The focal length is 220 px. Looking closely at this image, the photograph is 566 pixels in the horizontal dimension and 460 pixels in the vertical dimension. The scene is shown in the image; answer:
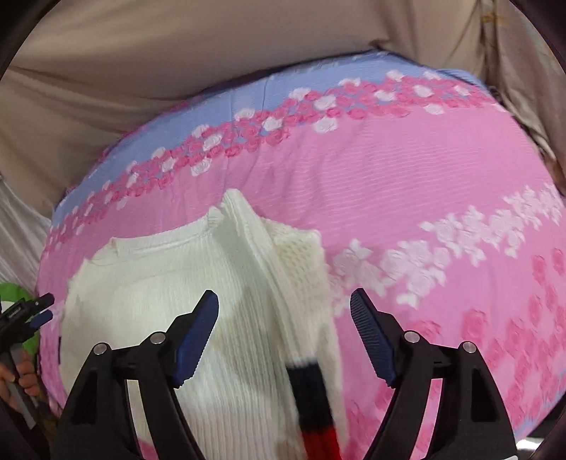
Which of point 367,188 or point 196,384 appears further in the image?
point 367,188

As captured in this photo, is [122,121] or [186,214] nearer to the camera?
[186,214]

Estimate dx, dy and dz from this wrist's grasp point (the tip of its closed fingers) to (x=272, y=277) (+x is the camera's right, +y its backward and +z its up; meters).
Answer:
(-0.010, -0.027, 0.007)

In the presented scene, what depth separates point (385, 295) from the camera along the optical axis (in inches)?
6.36

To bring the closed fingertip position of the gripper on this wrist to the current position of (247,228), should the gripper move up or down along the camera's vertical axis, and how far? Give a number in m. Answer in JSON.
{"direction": "up", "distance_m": 0.043}

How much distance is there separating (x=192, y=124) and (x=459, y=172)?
454 millimetres

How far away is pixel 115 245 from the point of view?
0.829 ft

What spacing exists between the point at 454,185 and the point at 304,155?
183 millimetres

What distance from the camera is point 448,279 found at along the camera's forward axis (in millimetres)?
150

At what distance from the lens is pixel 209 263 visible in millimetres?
202

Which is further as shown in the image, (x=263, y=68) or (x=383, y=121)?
(x=263, y=68)

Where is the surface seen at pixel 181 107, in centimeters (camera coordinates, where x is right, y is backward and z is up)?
(-27.6, -46.1, 34.6)

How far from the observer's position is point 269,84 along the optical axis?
350mm

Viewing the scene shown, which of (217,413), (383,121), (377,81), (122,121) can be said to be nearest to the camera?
(217,413)

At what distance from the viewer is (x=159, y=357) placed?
0.198ft

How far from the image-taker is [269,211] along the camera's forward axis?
0.739 ft

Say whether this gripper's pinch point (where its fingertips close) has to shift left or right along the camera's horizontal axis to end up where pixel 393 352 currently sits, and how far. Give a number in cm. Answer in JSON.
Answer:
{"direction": "right", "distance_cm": 3.8}

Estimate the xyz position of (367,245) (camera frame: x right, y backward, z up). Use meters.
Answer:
(0.073, -0.184, -0.008)

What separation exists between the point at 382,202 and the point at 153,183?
0.338 metres

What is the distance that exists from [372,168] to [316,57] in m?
0.337

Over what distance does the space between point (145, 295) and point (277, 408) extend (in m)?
0.180

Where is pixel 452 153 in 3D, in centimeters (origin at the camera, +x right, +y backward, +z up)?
(21.4, -20.4, 10.7)

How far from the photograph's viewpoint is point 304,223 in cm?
20.8

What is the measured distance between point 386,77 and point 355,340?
418mm

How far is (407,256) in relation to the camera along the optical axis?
170 millimetres

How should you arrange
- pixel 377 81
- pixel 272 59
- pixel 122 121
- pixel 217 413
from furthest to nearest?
pixel 122 121 > pixel 272 59 > pixel 377 81 > pixel 217 413

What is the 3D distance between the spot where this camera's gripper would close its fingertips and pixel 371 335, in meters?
0.059
